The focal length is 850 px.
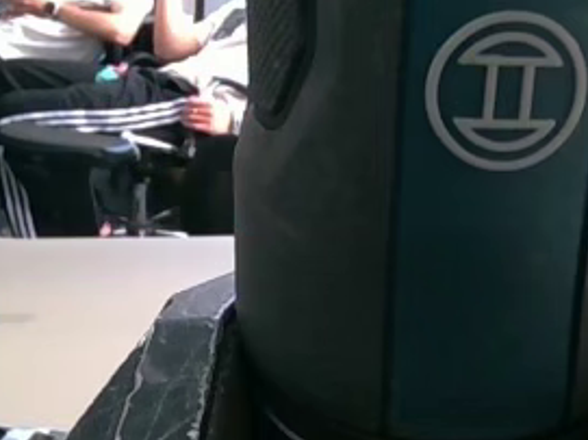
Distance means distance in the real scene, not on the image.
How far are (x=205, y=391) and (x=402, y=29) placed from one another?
3.3 centimetres

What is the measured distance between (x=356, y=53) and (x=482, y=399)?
0.096 feet

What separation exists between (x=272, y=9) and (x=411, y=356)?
29 millimetres

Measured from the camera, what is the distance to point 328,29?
0.061 metres

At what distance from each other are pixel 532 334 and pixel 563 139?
0.63 inches

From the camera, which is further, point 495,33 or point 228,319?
point 228,319

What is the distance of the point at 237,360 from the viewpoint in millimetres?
78

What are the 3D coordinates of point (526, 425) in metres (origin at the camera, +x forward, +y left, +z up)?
(0.069, -0.019, -0.017)

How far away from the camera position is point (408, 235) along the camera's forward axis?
63 millimetres

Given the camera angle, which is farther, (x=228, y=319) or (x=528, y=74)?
(x=228, y=319)

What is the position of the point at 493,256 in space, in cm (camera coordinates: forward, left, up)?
(6.3, -1.5, -0.3)

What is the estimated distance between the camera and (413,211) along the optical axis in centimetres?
6.2

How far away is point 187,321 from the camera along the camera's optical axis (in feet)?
0.262

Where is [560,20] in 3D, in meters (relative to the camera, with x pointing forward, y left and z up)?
(0.058, -0.019, 0.014)

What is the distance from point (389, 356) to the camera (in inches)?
2.64

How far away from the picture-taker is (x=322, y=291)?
0.222ft

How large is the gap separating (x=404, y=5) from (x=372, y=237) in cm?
1.7

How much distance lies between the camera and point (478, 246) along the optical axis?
0.206ft

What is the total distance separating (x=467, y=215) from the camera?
0.062m
